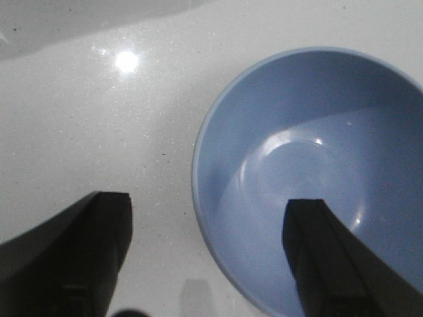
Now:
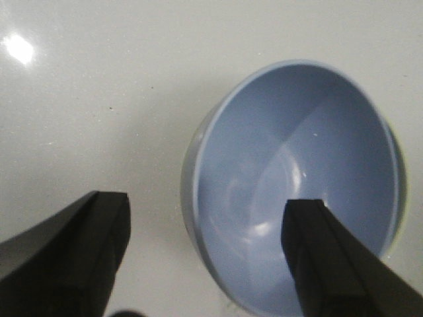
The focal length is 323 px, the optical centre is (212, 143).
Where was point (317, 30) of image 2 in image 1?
out of view
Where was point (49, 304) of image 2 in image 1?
on the gripper
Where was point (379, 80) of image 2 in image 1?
out of view
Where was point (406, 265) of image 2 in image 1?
out of view
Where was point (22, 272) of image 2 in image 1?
on the gripper
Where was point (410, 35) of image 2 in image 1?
out of view
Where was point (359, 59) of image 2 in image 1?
out of view
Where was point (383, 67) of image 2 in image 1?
out of view
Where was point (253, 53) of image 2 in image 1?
out of view
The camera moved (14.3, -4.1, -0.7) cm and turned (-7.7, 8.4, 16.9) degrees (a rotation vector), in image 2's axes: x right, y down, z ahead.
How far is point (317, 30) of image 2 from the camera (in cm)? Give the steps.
In image 1: out of view, so can't triangulate
Depth by eye ≈ 25.9 cm
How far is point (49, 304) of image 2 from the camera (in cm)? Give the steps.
In image 1: it moves with the camera, so can't triangulate
Depth by eye ≈ 6.9 cm
